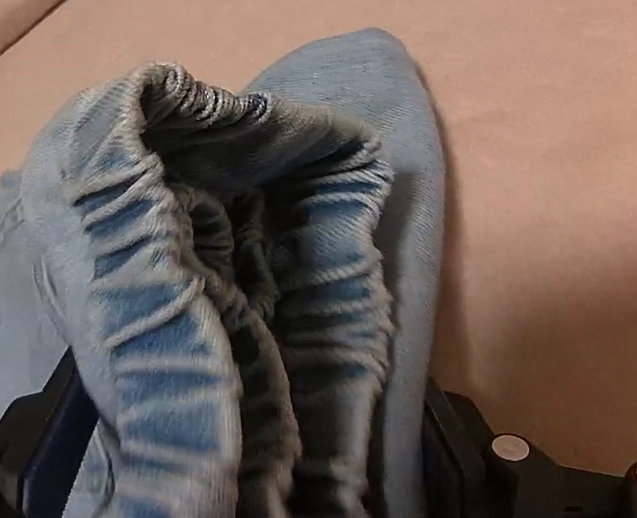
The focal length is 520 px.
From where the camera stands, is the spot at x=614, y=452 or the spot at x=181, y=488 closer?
the spot at x=181, y=488
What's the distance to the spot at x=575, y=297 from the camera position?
roughly 11.3 centimetres
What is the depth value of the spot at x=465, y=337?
roughly 12.3 centimetres
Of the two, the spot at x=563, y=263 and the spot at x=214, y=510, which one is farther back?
the spot at x=563, y=263
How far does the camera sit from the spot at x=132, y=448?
roughly 7.3 centimetres
